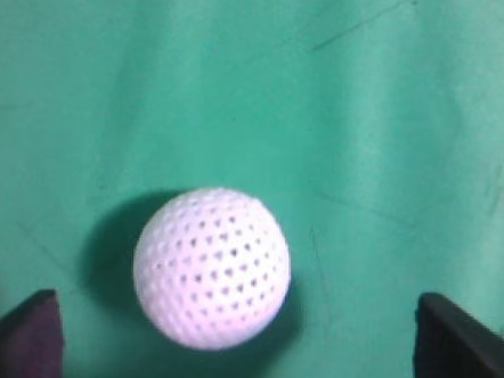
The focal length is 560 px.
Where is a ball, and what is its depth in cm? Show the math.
Pixel: (211, 271)
Opposite edges: (212, 188), (212, 350)
Size in pixels = 350 - 188 = 162 px
Real size ≈ 4.0 cm
Distance = focal length * real size / size in pixels = 560 * 4.0 / 162 = 13.8 cm
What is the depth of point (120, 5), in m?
0.161
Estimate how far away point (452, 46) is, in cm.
15.4
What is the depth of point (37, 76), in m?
0.166
